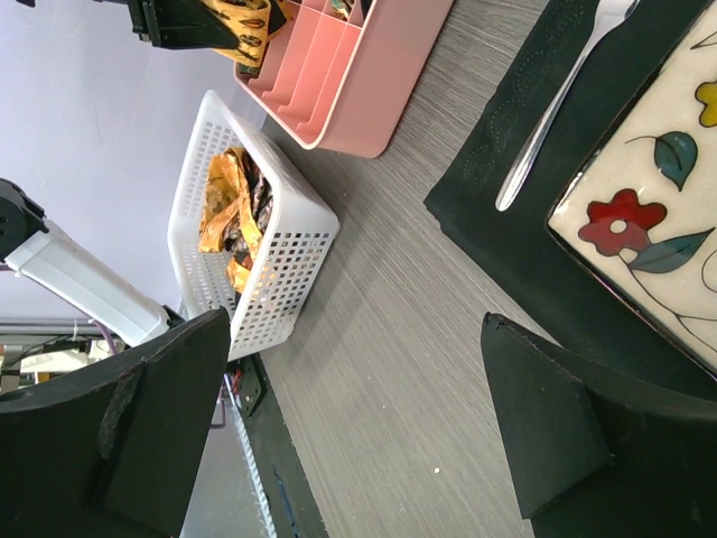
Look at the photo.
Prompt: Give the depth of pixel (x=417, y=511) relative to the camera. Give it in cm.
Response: approx. 38 cm

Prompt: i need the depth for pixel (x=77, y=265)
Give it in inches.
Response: approx. 20 in

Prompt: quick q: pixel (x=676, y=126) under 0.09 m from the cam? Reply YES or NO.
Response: NO

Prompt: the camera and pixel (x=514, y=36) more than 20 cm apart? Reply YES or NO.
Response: YES

